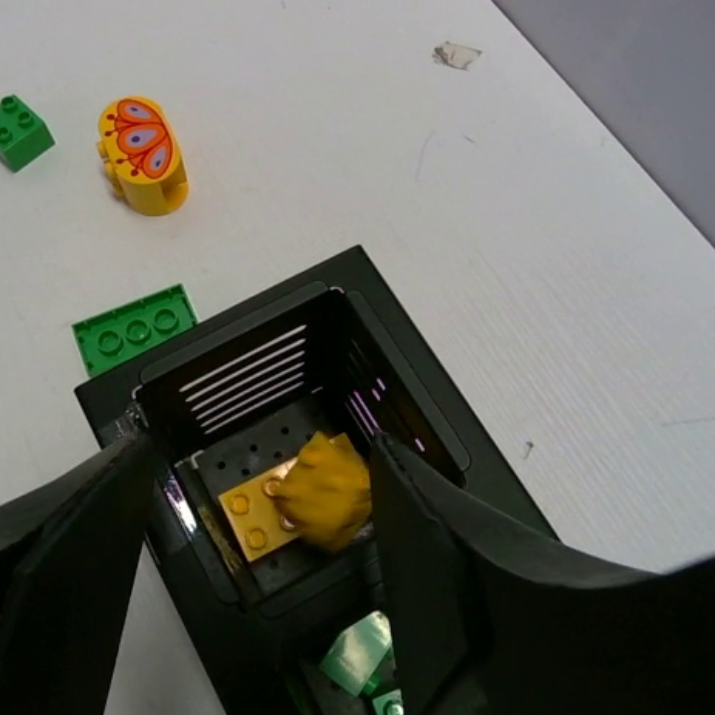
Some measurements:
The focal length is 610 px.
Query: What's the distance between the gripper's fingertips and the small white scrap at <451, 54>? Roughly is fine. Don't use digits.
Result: Thirty-six centimetres.
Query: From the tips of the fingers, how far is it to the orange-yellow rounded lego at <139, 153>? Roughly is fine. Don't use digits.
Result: Twenty-five centimetres.
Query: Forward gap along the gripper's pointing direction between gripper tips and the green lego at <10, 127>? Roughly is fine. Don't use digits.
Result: Twenty-six centimetres.
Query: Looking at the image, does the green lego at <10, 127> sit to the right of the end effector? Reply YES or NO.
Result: NO.
